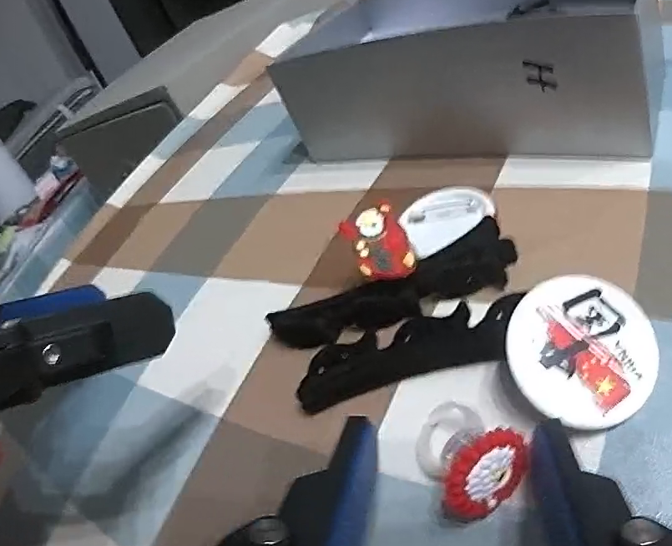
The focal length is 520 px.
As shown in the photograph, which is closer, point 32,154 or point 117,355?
point 117,355

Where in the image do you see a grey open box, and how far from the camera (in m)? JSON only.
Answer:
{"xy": [485, 95], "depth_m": 0.198}

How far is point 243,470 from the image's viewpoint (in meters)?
0.159

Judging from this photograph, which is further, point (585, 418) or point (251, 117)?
point (251, 117)

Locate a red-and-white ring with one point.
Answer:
(481, 467)

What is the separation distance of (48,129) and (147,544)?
1.771 metres

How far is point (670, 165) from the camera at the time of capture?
0.550 feet

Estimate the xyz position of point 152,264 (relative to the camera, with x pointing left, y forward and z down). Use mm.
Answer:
(112, 297, -6)

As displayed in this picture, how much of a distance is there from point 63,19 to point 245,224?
11.035ft

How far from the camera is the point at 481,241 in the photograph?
17.0 cm

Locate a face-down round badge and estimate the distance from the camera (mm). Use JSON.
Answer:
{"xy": [447, 218], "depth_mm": 197}

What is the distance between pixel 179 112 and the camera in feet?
1.657

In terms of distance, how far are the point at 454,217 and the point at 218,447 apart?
0.404 ft

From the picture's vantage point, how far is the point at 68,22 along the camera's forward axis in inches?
106.00

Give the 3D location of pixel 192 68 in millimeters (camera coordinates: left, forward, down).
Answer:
(161, 504, -213)

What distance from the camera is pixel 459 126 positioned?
8.56 inches

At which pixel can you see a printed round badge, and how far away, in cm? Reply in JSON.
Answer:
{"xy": [583, 351], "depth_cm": 11.8}

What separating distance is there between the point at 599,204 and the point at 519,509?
0.116 meters

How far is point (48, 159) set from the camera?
152.7 cm

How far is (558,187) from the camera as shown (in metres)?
0.187

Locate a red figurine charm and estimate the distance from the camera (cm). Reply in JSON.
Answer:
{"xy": [378, 243], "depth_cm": 16.7}

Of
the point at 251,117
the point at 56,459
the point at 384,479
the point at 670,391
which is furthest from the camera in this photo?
the point at 251,117
